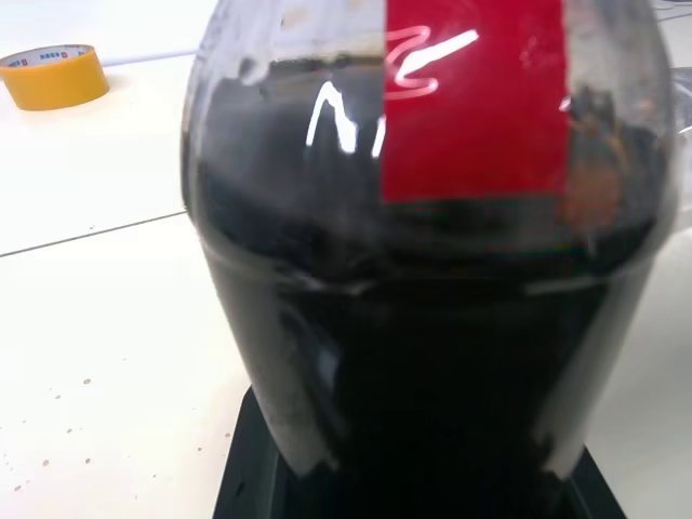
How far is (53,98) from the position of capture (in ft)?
1.283

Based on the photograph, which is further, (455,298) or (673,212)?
(673,212)

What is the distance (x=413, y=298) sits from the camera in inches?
3.78

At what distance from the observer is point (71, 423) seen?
5.85 inches

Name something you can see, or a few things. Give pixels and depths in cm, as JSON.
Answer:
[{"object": "dark drink", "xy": [411, 410], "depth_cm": 8.3}]

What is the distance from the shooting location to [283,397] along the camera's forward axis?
9.8 cm

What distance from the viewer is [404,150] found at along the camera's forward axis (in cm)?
12.0

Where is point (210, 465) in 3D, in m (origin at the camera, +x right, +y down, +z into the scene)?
(-0.044, 0.065, 0.137)

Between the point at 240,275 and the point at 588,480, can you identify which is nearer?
the point at 588,480

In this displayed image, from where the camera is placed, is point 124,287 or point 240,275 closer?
point 240,275

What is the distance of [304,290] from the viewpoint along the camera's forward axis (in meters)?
0.103

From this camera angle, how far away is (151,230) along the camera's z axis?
236 millimetres

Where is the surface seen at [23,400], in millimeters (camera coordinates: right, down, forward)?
(-119, 51, 156)

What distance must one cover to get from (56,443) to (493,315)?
0.485 ft

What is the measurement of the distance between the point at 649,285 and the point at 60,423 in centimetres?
24.3

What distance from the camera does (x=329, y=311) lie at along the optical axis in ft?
0.318

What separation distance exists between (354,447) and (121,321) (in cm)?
14.4

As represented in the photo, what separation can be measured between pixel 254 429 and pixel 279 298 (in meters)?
0.043
